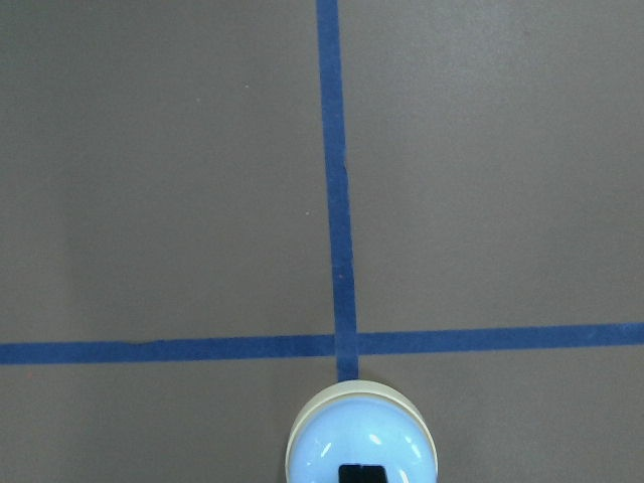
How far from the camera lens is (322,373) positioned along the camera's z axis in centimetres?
20.6

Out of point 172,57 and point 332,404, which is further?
point 172,57

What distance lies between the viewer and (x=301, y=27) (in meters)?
0.210

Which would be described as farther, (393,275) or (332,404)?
(393,275)

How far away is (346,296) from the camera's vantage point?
20.7 cm

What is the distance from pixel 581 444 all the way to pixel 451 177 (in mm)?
130

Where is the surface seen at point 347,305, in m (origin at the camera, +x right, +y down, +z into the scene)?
(0.011, 0.029, 0.206)

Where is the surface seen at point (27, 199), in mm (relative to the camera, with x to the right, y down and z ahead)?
(-134, -18, 211)

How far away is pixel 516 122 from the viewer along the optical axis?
0.677 feet

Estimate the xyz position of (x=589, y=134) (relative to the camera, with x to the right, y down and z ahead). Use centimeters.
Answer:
(11.8, -4.7, 20.6)

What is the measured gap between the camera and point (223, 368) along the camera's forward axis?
20.8 centimetres

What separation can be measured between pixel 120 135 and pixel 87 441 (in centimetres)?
13.9

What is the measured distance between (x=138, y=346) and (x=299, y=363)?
0.073 m

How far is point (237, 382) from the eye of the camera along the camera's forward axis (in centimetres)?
20.7

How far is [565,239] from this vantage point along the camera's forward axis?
20.5 cm

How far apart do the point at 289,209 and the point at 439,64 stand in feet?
0.307

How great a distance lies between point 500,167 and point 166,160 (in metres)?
0.150

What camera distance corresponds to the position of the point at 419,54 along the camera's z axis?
0.683 feet

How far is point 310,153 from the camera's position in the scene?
8.21 inches

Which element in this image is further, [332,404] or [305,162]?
[305,162]

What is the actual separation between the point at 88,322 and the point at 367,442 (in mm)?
134
